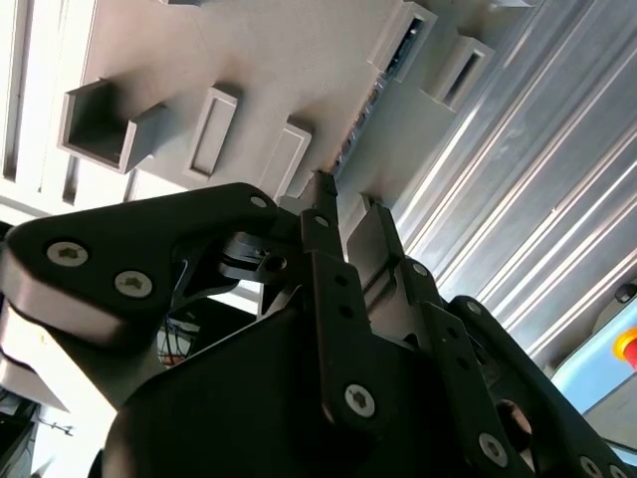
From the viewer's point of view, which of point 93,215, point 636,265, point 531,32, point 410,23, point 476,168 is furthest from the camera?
point 636,265

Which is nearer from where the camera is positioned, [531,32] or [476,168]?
[531,32]

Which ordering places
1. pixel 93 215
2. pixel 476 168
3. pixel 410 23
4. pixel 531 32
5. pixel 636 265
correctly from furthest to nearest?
pixel 636 265
pixel 476 168
pixel 531 32
pixel 410 23
pixel 93 215

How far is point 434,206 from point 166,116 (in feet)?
0.61

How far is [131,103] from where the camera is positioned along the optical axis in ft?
0.78

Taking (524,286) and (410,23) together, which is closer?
(410,23)

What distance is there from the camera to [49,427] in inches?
61.65

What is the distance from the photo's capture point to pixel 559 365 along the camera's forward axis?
1.045 feet

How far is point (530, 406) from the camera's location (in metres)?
0.10

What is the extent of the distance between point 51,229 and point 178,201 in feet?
0.10

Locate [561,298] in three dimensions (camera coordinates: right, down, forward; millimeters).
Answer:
(198, 51, 317)

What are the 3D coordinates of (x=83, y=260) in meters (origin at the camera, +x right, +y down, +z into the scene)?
(-0.043, 0.004, 0.071)

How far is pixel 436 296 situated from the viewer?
0.12 metres

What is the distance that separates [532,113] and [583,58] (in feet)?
0.12

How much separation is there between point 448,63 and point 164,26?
157 millimetres

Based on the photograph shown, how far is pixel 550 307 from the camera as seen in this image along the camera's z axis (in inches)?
12.69

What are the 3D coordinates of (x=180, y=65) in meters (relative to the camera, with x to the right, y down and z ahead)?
(-0.079, -0.098, 0.226)

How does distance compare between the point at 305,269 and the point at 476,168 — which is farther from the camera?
the point at 476,168

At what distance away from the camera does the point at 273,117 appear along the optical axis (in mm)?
240

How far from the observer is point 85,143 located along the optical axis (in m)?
0.22

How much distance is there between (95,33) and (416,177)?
0.21 meters

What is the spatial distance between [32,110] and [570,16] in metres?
0.33

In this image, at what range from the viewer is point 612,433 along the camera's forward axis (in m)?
0.35
